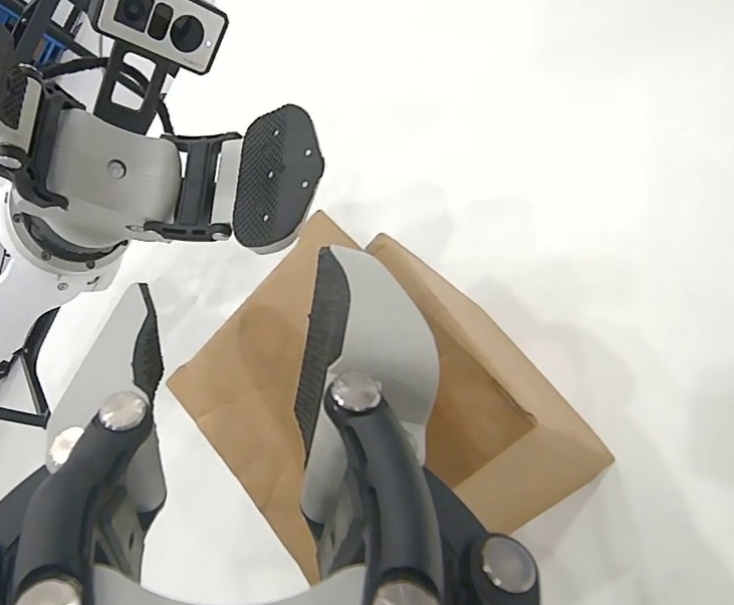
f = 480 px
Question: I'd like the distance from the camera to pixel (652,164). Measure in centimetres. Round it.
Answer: ~21 cm

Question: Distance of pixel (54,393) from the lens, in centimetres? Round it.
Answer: ~46 cm

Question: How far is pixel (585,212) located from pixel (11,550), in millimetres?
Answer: ~227 mm

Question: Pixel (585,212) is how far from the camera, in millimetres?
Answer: ~225 mm

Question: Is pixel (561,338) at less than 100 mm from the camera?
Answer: no

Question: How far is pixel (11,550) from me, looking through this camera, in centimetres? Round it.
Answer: ~6 cm

